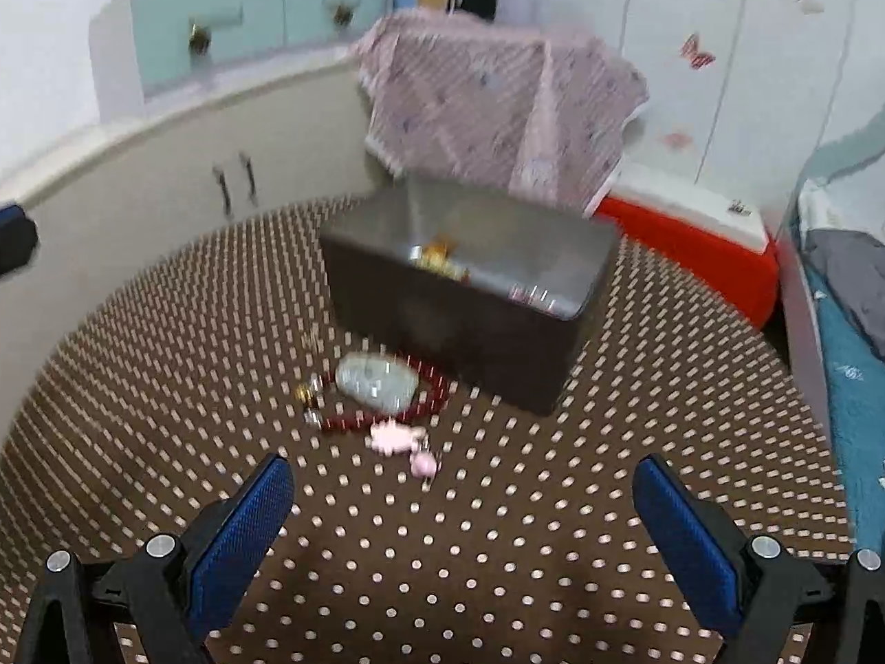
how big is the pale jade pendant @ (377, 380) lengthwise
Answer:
~4.3 centimeters.
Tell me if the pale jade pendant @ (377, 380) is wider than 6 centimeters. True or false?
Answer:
False.
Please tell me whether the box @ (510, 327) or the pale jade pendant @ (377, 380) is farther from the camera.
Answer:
The pale jade pendant.
